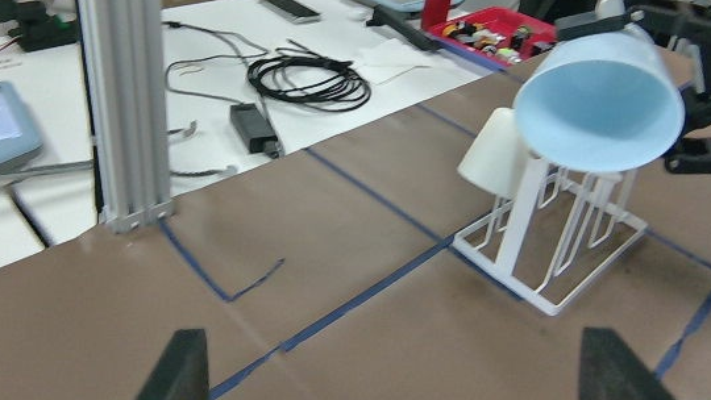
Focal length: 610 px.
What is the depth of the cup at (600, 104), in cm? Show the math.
Physical size ~ 9.9 cm
Edges: (517, 125), (674, 86)
Apparent size = sqrt((674 - 517)**2 + (125 - 86)**2) = 162 px
Depth = focal length * physical size / apparent size = 610 * 9.9 / 162 = 37.3 cm
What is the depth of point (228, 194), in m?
0.717
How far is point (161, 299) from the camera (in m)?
0.573
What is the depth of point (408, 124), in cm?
91.6
